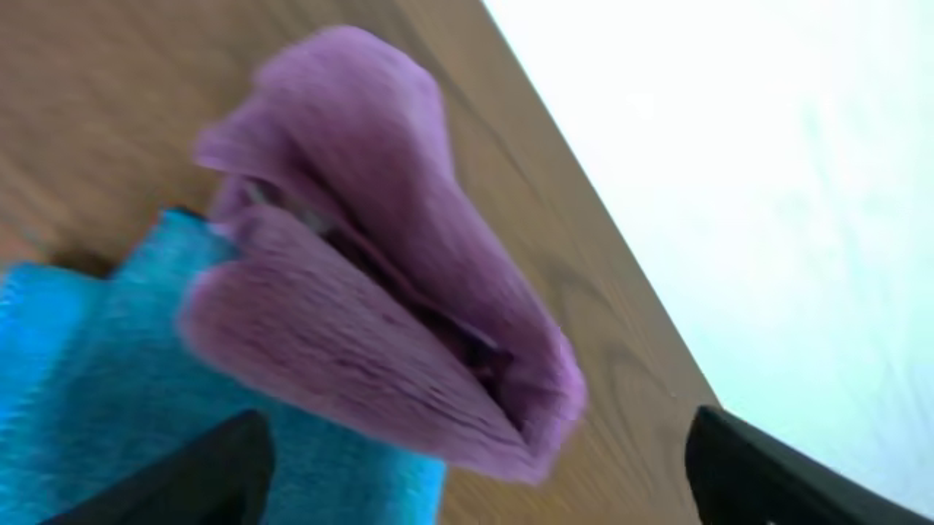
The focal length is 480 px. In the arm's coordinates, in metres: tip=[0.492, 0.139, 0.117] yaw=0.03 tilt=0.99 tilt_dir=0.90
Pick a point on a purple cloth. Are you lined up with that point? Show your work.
Purple cloth: at (374, 318)
Going straight down, the gripper lands at: (335, 415)
Error right in the picture ≈ 0.006 m
Error up in the picture ≈ 0.027 m
Picture right, in the arm's axes = (cos(yaw), sin(yaw)) = (cos(0.03), sin(0.03)) = (1.000, 0.030)
Picture up, in the arm's axes = (-sin(yaw), cos(yaw)) = (-0.030, 1.000)
Move = error right × picture right + error up × picture up = 0.006 × (1.000, 0.030) + 0.027 × (-0.030, 1.000) = (0.005, 0.027) m
Target = tip + move = (0.492, 0.139) + (0.005, 0.027) = (0.497, 0.166) m
Distance to move = √(0.005² + 0.027²) = 0.027 m
Lined up (within 0.02 m)? 0.027 ≥ 0.02, so no
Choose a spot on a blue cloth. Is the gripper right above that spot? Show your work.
Blue cloth: at (108, 394)
Going straight down, the gripper lands at: (335, 415)
Error right in the picture ≈ -0.048 m
Error up in the picture ≈ 0.005 m
Picture right, in the arm's axes = (cos(yaw), sin(yaw)) = (cos(0.03), sin(0.03)) = (1.000, 0.030)
Picture up, in the arm's axes = (-sin(yaw), cos(yaw)) = (-0.030, 1.000)
Move = error right × picture right + error up × picture up = -0.048 × (1.000, 0.030) + 0.005 × (-0.030, 1.000) = (-0.048, 0.004) m
Target = tip + move = (0.492, 0.139) + (-0.048, 0.004) = (0.444, 0.143) m
Distance to move = √((-0.048)² + 0.004²) = 0.048 m
Lined up (within 0.02 m)? 0.048 ≥ 0.02, so no
